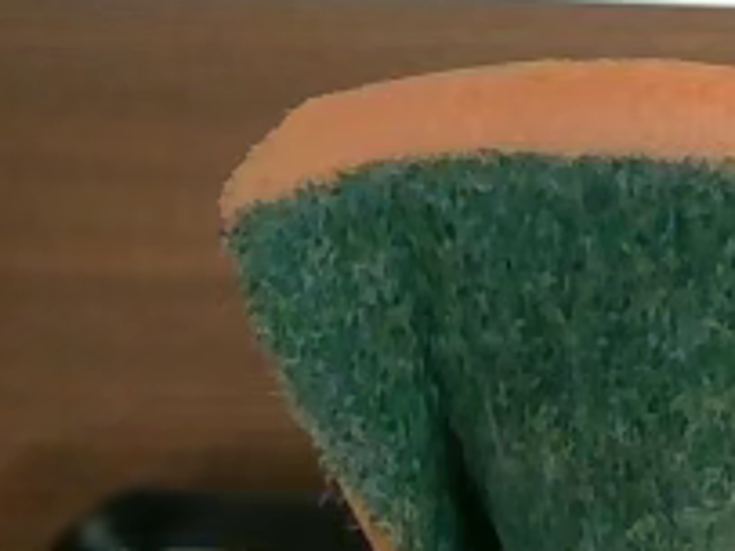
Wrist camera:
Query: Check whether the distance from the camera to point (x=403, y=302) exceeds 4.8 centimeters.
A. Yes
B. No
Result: A
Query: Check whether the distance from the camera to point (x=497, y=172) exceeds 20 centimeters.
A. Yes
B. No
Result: B
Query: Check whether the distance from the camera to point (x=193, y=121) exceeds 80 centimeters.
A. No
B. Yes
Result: A
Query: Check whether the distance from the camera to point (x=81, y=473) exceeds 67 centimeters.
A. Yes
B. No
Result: B
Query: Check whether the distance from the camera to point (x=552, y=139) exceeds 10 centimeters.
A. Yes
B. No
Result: B
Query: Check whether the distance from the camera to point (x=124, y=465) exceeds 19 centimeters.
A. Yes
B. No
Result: A
